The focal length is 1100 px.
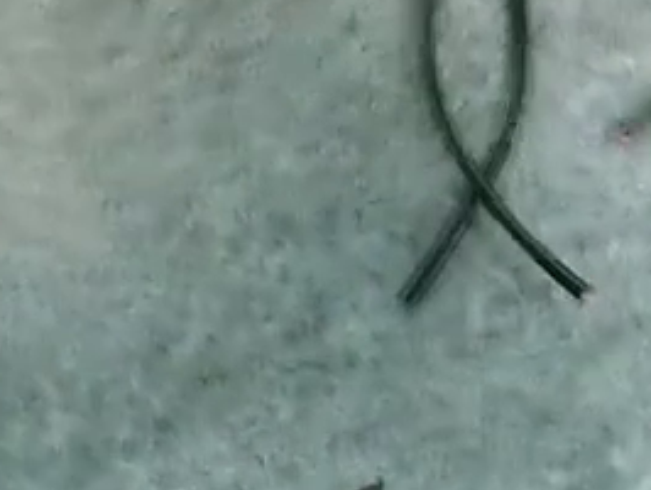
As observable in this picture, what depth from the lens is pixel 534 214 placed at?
24.0 cm

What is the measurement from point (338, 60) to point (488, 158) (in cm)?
4.3

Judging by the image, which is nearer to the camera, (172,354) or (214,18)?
(172,354)

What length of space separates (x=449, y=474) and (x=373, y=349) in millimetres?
32

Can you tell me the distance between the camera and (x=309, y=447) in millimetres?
237

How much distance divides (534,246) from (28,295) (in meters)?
0.118

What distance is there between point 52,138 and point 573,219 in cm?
12.4

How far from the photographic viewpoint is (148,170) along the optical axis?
0.867 ft

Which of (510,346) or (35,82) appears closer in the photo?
(510,346)

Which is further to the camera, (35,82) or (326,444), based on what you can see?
(35,82)

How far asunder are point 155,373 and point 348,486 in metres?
0.051

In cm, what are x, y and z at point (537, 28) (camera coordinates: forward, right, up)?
(25.2, 4.8, 4.9)

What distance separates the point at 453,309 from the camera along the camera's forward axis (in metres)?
0.238

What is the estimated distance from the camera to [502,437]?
22.7 cm

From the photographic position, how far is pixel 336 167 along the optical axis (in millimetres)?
253

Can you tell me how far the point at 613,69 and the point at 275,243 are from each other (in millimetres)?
84

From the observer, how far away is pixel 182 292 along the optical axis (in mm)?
254

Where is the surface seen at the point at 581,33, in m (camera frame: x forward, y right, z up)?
(0.249, 0.057, 0.047)

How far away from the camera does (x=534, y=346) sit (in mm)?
232

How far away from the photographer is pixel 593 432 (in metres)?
0.223

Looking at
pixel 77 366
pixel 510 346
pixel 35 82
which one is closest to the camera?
pixel 510 346

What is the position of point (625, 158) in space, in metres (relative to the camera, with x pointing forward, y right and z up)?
(0.239, 0.065, 0.019)

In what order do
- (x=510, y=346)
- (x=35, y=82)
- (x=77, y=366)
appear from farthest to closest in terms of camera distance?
(x=35, y=82) → (x=77, y=366) → (x=510, y=346)
